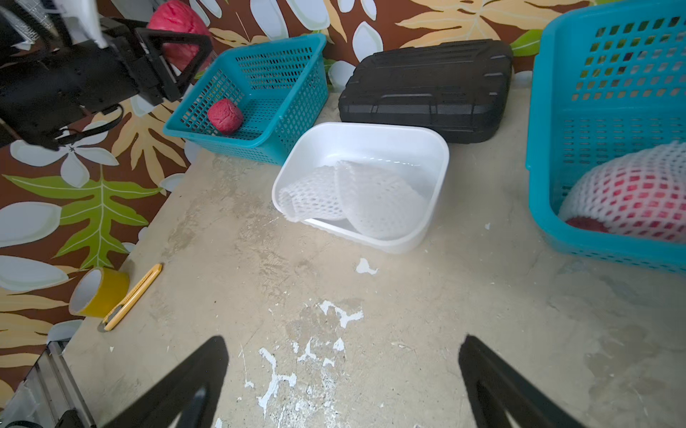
In the gripper's forward direction, the gap from the tips to the teal basket near 608,92 measures 26.2 centimeters.
The lateral correction needed for the teal basket near 608,92 is to the right.
